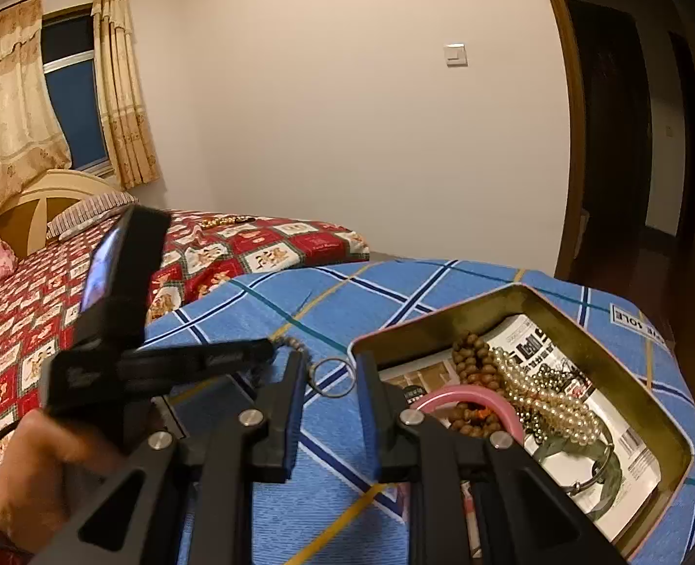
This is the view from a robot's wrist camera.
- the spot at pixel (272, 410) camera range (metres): 0.08
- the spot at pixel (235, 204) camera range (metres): 2.02
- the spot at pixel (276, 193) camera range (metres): 1.75
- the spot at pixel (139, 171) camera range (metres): 1.60
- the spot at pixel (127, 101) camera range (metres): 1.35
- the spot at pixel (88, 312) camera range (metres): 0.10
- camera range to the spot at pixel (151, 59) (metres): 1.39
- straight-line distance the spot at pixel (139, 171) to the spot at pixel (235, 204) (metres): 0.77
